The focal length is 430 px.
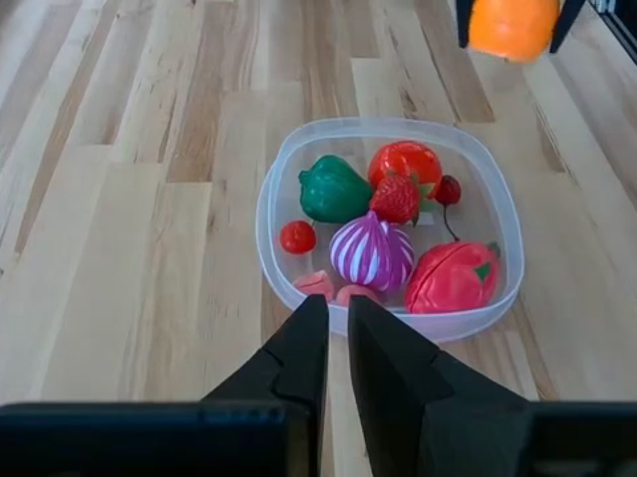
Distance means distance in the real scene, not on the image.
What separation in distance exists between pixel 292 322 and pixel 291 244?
9.06 inches

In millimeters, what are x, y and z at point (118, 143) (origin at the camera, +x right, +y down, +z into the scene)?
(-181, -86, 383)

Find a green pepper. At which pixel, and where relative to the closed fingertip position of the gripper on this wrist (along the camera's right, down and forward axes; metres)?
(332, 188), offset (0.003, -0.056, 0.203)

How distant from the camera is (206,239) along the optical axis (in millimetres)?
331

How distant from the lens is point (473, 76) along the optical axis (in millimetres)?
465

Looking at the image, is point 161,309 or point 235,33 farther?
point 235,33

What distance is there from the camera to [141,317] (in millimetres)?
293

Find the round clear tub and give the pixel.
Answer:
(278, 266)

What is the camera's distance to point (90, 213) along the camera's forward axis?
0.34m

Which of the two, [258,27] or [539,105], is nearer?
[539,105]

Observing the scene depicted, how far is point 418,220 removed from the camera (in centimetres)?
35.1

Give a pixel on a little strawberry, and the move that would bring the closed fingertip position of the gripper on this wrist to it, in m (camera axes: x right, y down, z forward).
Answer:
(394, 199), offset (0.047, -0.048, 0.200)

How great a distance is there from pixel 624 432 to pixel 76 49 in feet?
1.84

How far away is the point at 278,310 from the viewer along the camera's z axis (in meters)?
0.30

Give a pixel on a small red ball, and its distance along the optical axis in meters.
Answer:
[299, 236], 0.317 meters

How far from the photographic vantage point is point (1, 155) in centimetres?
37.0

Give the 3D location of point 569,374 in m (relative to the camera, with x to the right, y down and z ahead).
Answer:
(0.168, 0.091, 0.290)

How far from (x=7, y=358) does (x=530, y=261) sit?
37.9 centimetres

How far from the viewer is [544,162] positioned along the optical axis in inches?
15.59

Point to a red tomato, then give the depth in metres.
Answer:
(405,164), 0.319 metres

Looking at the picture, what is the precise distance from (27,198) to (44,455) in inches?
15.07

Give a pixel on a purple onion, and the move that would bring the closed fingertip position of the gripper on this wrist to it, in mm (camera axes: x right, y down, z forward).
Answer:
(369, 249), offset (26, -13, 174)

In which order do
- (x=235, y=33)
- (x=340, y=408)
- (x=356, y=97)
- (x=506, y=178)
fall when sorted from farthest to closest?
(x=235, y=33)
(x=356, y=97)
(x=506, y=178)
(x=340, y=408)
